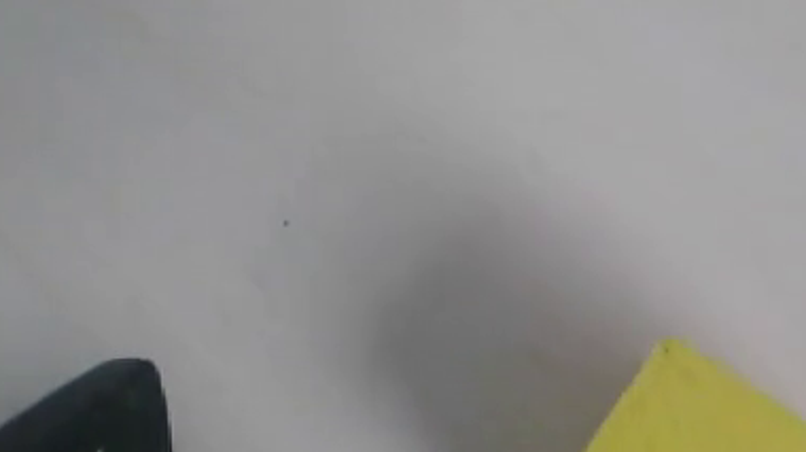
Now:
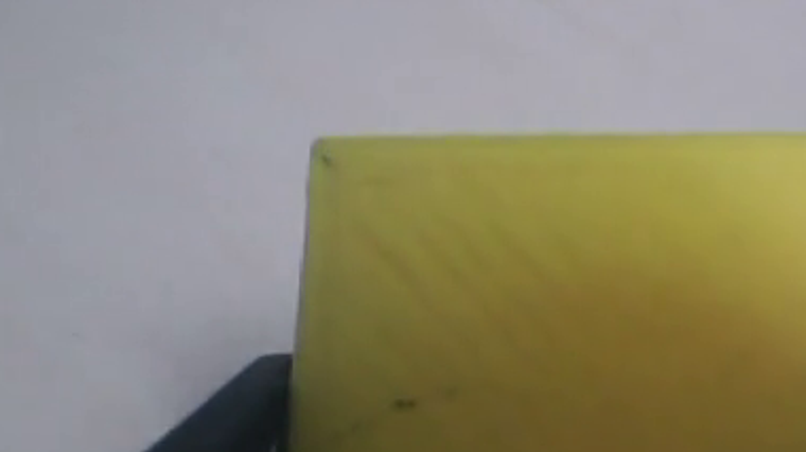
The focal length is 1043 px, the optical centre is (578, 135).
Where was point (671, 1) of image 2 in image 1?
out of view
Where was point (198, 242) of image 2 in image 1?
out of view
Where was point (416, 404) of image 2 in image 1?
moved
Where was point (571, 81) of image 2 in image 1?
out of view
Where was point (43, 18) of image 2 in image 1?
out of view
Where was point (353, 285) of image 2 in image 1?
moved
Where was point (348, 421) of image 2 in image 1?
moved
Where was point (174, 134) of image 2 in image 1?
out of view
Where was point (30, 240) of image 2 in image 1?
out of view
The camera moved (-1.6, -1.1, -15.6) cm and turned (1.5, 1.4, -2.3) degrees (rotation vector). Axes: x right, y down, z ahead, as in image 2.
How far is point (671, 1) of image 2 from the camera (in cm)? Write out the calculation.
In image 1: out of view, so can't triangulate
Estimated depth ~ 49.2 cm
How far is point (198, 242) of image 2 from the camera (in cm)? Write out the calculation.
In image 1: out of view, so can't triangulate
Estimated depth ~ 46.5 cm
